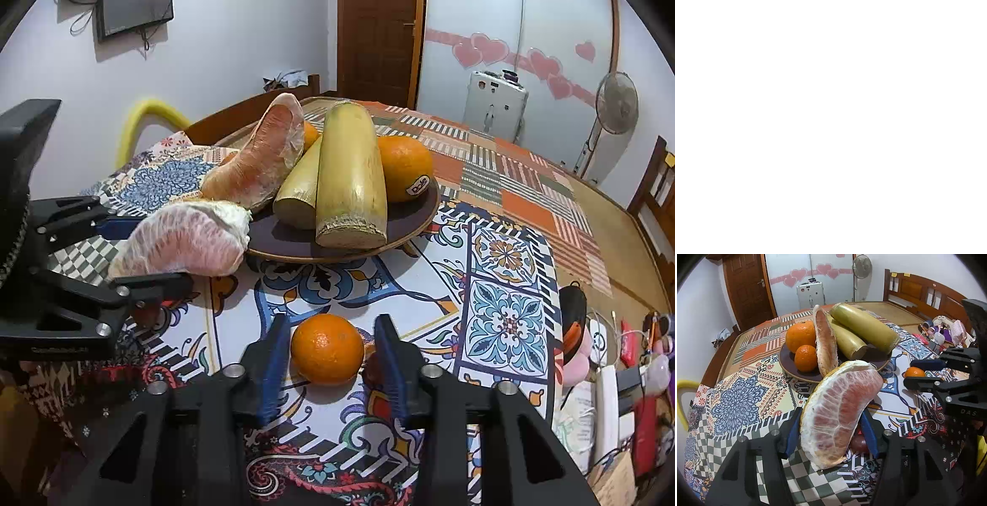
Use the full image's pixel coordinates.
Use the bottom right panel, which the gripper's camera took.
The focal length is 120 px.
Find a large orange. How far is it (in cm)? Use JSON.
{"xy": [801, 335], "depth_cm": 16.2}
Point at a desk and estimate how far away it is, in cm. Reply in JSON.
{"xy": [735, 401], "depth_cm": 15.6}
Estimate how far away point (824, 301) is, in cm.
143.1
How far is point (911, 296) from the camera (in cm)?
87.9
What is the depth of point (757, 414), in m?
0.139
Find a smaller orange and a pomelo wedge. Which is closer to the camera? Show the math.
Smaller orange: at (805, 358), depth ≈ 14.4 cm
Pomelo wedge: at (837, 401), depth ≈ 10.1 cm
Depths: 10.1 < 14.4
Closer: pomelo wedge
